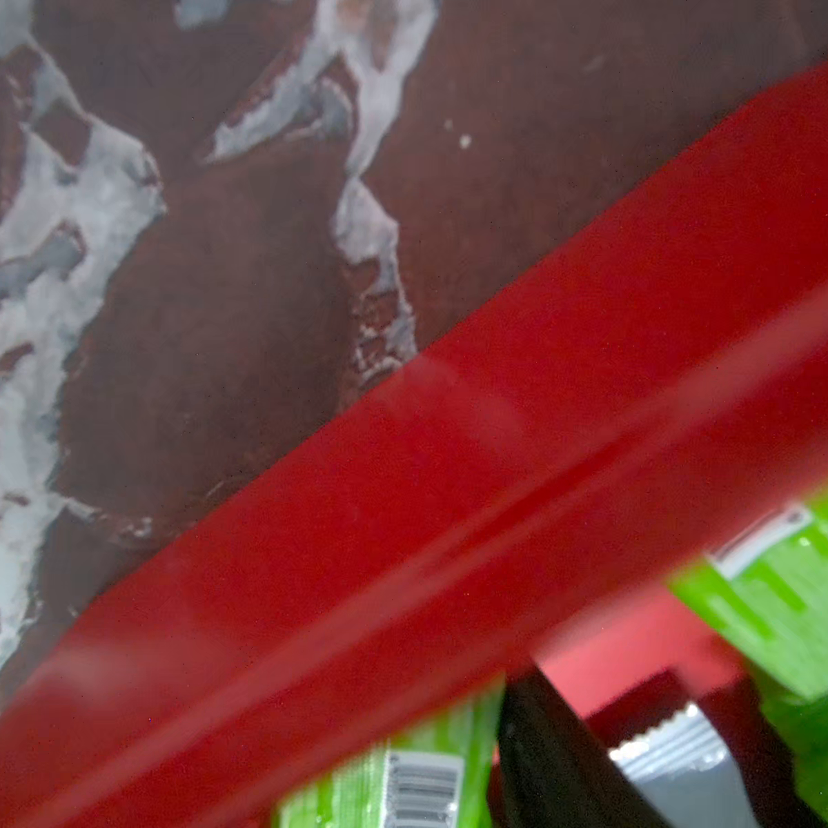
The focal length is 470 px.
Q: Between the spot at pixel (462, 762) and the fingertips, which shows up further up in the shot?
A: The fingertips
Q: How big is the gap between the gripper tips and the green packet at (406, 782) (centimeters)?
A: Roughly 1.8 centimeters
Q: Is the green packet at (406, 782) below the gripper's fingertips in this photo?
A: Yes
